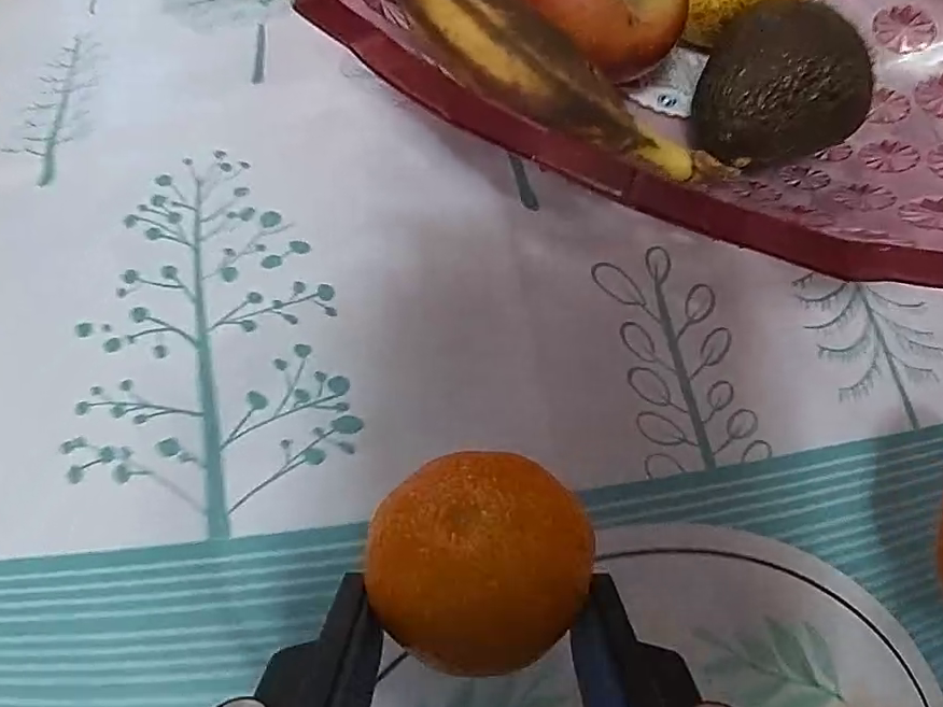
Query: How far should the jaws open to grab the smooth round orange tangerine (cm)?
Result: 3.8 cm
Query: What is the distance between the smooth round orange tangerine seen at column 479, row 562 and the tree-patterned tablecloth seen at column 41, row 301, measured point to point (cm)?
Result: 16.4 cm
